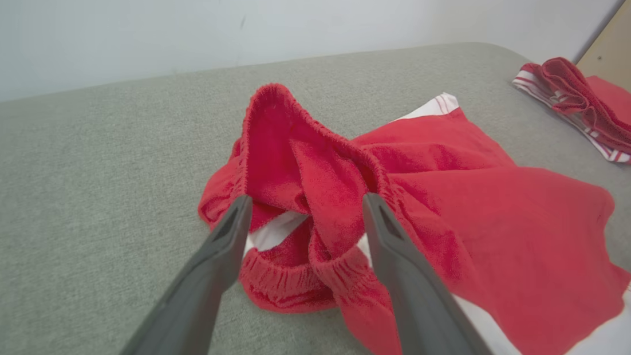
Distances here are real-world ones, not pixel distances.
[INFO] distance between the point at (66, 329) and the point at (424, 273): 17cm
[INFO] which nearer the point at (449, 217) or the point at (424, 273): The point at (424, 273)
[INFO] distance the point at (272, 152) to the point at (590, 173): 33cm
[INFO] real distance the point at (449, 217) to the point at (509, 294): 6cm
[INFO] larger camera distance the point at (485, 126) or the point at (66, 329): The point at (485, 126)
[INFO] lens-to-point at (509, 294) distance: 16cm
